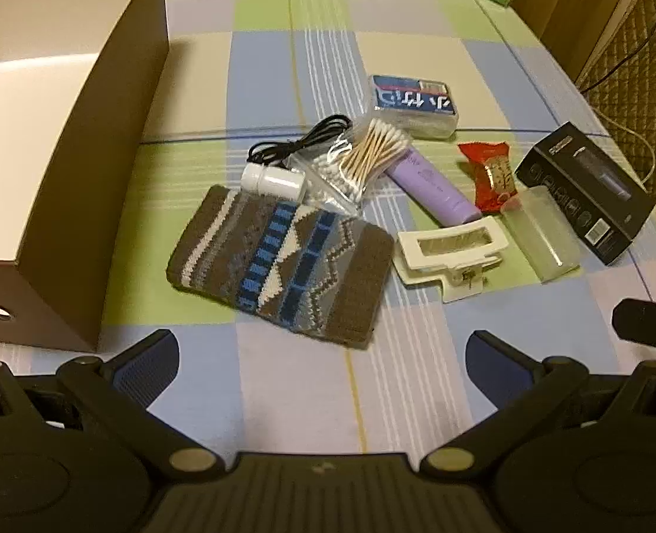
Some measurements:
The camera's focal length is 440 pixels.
- Is the checked tablecloth at (393, 28) nearer to the camera than the purple tube at (434, 191), or the other way round? Return JSON.
- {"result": "purple tube"}
- Next, the distance between the knitted pouch at (281, 265) and the white bottle at (271, 182). In inches, please. Return JSON.
- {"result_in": 2.8}
- Along the viewing direction, how far away is the brown open box at (38, 135) (inches)? Return JSON.
- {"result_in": 13.0}
- distance from camera to the white bottle at (271, 182) (inches)? Return JSON.
- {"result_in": 12.4}
- Where along the depth axis is the knitted pouch at (281, 265), counting from the camera (inches)? Return JSON.
- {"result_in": 11.0}
